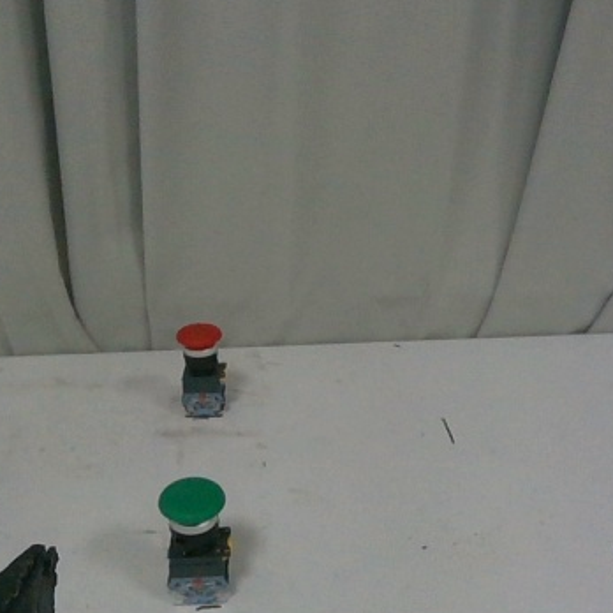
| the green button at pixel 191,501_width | 1.5 inches. |
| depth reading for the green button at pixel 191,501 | 15.8 inches. |
